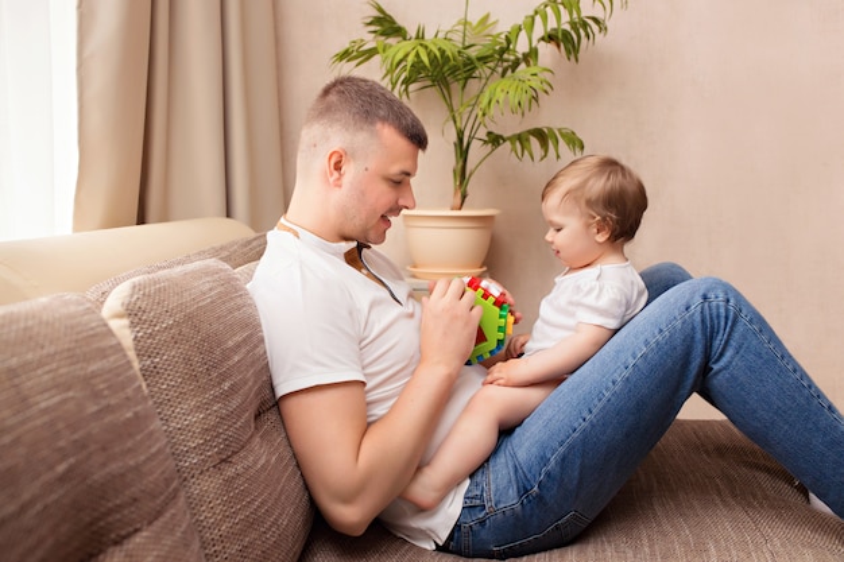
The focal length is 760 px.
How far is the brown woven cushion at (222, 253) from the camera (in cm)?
148.7
